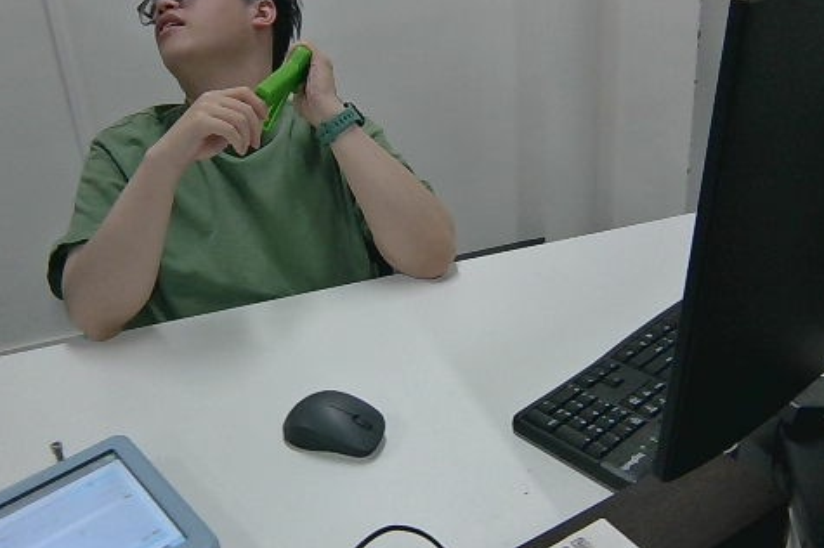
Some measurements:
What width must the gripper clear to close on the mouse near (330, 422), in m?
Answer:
0.060
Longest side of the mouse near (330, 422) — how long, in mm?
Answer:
99
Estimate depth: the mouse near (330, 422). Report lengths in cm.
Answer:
79.4
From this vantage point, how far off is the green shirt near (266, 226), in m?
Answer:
1.134
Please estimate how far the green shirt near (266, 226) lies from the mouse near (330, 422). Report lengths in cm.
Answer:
41.3
